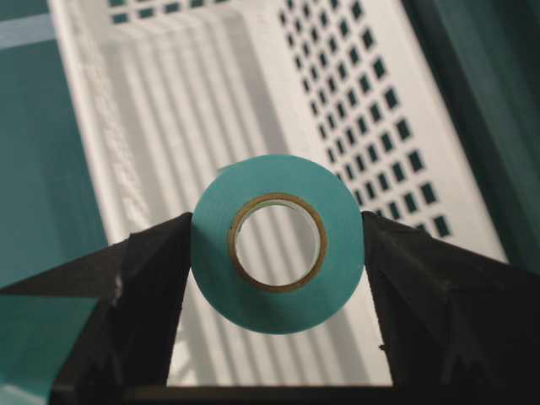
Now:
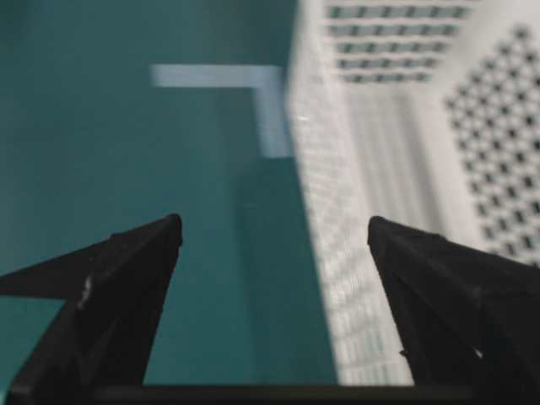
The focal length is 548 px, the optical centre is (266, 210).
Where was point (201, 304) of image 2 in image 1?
hidden
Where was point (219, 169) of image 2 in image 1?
[28, 140]
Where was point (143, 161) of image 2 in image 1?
out of view
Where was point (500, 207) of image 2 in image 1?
[339, 130]
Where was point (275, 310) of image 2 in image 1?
hidden
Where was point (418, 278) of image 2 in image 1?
on the gripper
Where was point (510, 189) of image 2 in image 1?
[342, 109]
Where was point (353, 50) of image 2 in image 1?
out of view
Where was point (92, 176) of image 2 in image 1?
out of view
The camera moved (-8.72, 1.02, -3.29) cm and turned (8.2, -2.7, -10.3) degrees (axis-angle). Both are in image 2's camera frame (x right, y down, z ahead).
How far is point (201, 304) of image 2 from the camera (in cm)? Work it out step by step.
In image 1: hidden, so can't triangulate
Depth by eye ~ 33.0 cm
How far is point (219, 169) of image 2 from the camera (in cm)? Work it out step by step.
In image 1: (28, 140)
Lens distortion: small
Without the rotation = (28, 140) rotated by (-8.2, 2.7, 10.3) degrees = (70, 181)
Disparity in x = 70 - 219 = -149 px
Pixels from centre = 70 - 266 = -196 px
Depth = (focal length * move right - pixels from centre * move ahead) / disparity = (548 * (-8.72) - (-196) * (-3.29)) / (-149) = (-4778.56 - 644.84) / (-149) = -5423.4 / (-149) = 36.4 cm
